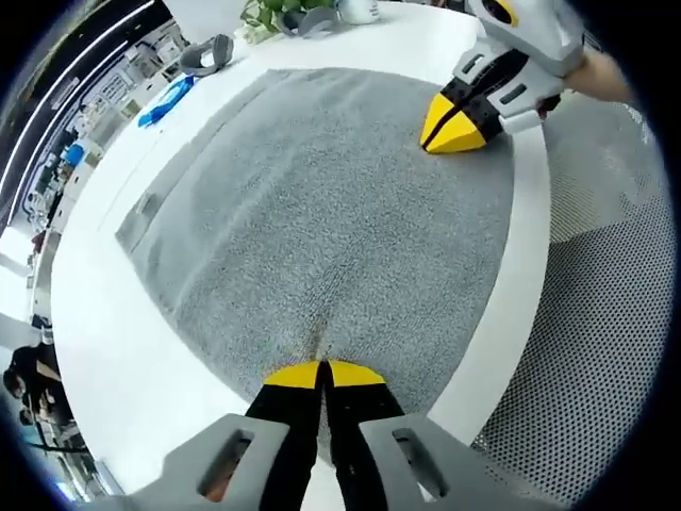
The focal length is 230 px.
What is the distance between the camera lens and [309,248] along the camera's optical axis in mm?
142

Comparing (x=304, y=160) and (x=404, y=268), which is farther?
(x=304, y=160)

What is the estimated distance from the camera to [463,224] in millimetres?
130

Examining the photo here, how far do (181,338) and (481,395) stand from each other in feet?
0.707

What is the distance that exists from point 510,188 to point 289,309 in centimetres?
19.0

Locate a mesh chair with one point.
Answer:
(580, 351)

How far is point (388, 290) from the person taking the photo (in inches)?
4.80

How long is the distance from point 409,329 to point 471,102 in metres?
0.160

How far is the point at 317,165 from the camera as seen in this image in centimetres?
16.6

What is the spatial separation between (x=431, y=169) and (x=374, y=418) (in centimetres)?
16.0

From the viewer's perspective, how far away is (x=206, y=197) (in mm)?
181

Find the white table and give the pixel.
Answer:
[117, 351]

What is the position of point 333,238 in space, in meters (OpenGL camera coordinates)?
(0.001, 0.012, -0.141)

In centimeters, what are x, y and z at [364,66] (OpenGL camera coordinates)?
(4.6, 27.1, -22.9)

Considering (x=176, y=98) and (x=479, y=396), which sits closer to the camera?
(x=479, y=396)

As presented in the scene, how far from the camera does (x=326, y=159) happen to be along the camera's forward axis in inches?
6.55

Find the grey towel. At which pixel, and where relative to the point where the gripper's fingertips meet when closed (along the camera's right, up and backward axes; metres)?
(319,202), offset (-0.006, 0.089, -0.029)

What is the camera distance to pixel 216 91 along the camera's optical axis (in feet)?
0.979

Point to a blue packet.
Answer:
(165, 98)

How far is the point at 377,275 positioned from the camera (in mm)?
126

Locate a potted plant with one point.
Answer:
(277, 10)

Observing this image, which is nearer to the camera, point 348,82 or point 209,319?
point 209,319
